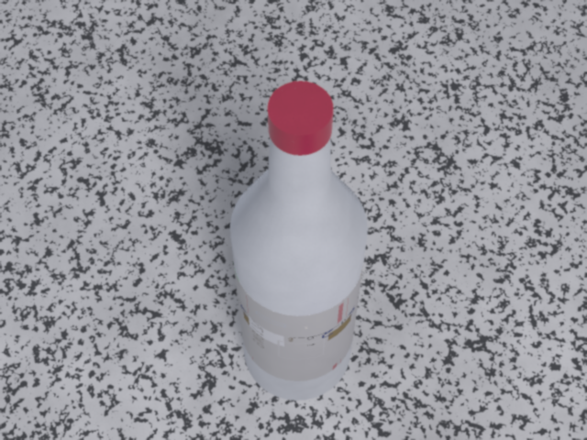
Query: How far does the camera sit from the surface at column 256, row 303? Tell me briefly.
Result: Depth: 22.9 inches.
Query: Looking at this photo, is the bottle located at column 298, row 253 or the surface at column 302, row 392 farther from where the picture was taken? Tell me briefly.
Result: Farther: the surface at column 302, row 392
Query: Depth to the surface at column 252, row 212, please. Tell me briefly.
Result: 21.0 inches.
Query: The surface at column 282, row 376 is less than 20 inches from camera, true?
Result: no
